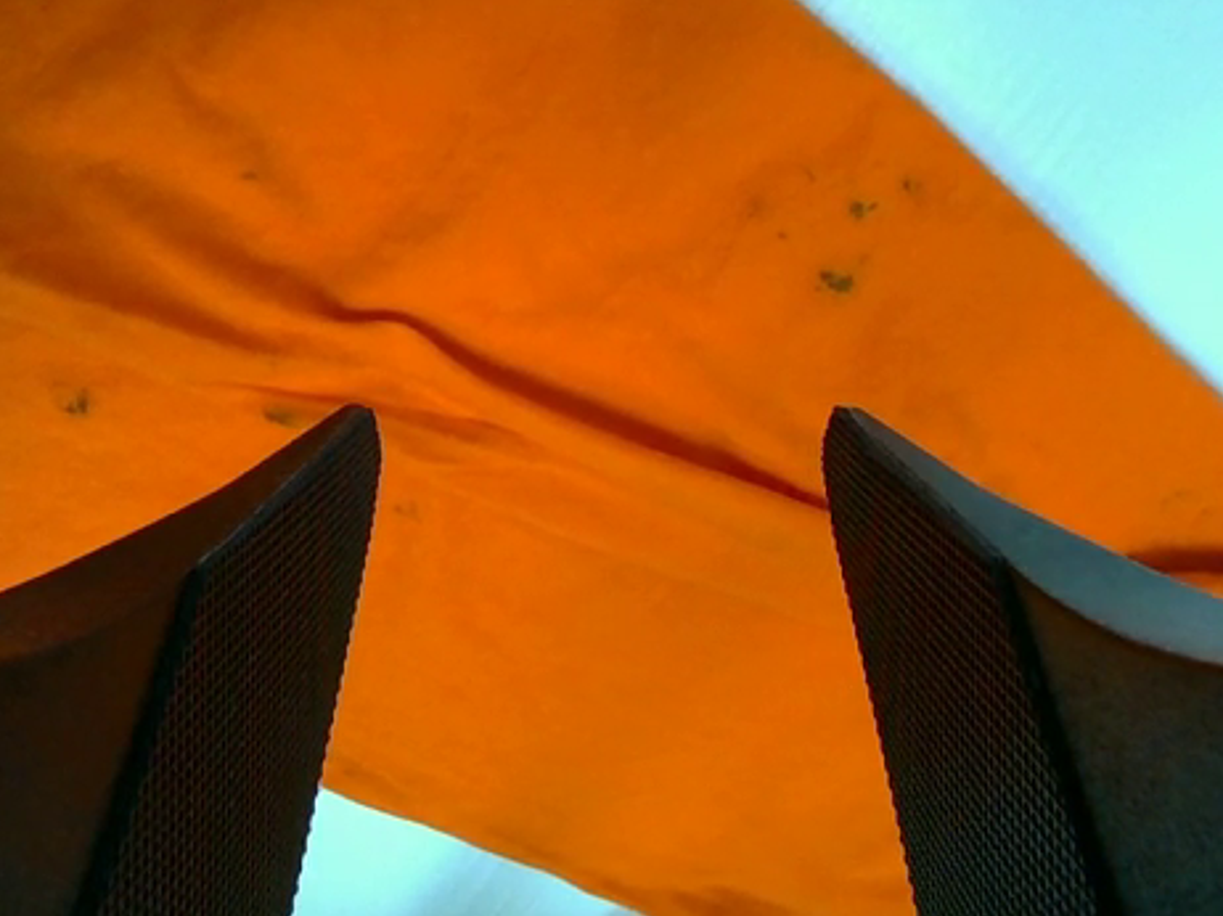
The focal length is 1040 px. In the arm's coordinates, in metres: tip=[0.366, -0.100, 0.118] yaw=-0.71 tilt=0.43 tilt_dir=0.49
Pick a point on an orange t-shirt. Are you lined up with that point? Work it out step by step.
Orange t-shirt: pixel (398, 123)
Where the gripper would land: (529, 182)
Gap right in the image ≈ -0.028 m
Gap up in the image ≈ 0.016 m
Image right, in the arm's axes = (cos(yaw), sin(yaw)) = (cos(-0.71), sin(-0.71)) = (0.758, -0.652)
Image up, in the arm's axes = (-sin(yaw), cos(yaw)) = (0.652, 0.758)
Move = gap right · image right + gap up · image up = -0.028 · (0.758, -0.652) + 0.016 · (0.652, 0.758) = (-0.011, 0.030) m
New position = tip + move = (0.366, -0.100) + (-0.011, 0.030) = (0.355, -0.070) m
Distance to move = √((-0.011)² + 0.030²) = 0.032 m
Lined up (within 0.02 m)? 0.032 ≥ 0.02, so no
